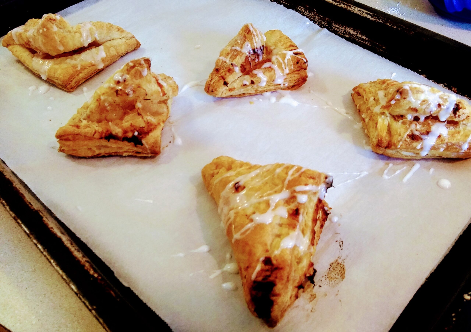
What is the depth value of the golden brown pastry at 270,227? In inches, please. -> 10.6
